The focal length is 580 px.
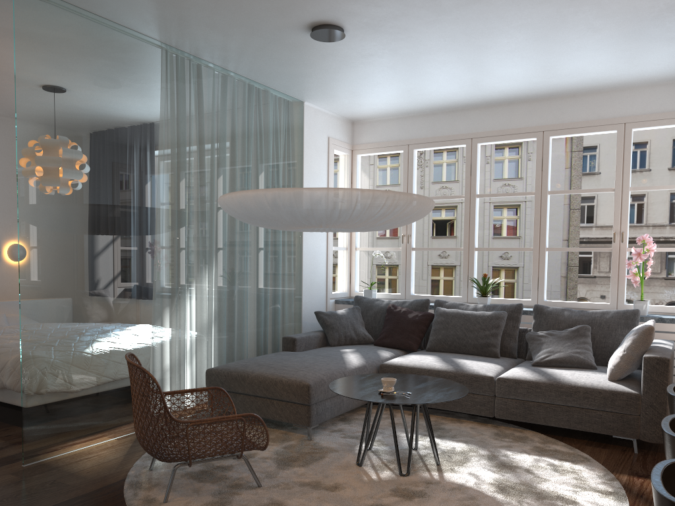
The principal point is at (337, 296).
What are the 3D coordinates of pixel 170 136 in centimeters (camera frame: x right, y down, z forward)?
(-123, -118, 429)

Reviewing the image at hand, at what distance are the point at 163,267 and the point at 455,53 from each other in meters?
2.69

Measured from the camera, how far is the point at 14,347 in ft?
14.8

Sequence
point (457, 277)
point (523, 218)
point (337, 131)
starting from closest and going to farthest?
point (337, 131) < point (523, 218) < point (457, 277)

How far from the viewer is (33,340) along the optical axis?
11.4 feet

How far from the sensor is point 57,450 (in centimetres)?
362

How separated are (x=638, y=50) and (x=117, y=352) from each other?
4.28 m

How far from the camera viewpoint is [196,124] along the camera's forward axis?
4.50 meters

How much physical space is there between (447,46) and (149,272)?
2.69m

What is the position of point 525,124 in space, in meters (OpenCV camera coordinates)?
(1.79, -1.64, 5.56)

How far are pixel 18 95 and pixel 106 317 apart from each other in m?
1.43

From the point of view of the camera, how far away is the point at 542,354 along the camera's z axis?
180 inches

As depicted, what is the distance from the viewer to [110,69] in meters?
3.83

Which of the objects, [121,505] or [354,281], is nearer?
[121,505]

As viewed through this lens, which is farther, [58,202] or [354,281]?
[354,281]

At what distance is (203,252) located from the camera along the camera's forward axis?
4.63 metres

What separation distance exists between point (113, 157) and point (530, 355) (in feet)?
11.7

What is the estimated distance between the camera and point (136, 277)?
161 inches

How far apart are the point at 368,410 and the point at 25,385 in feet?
6.68

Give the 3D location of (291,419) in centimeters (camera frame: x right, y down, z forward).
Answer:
(-32, 85, 404)

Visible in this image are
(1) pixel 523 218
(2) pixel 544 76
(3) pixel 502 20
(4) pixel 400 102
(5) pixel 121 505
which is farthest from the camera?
(1) pixel 523 218

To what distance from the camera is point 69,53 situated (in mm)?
3580

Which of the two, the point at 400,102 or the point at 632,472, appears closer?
the point at 632,472
